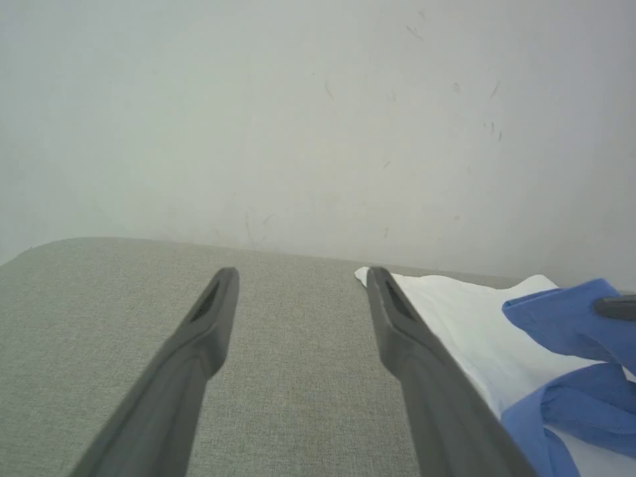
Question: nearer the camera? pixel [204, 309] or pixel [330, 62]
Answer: pixel [204, 309]

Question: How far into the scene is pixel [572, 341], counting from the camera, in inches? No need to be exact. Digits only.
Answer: 8

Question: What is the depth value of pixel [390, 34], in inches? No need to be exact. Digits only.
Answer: 19

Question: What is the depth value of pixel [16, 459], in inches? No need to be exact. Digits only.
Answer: 7

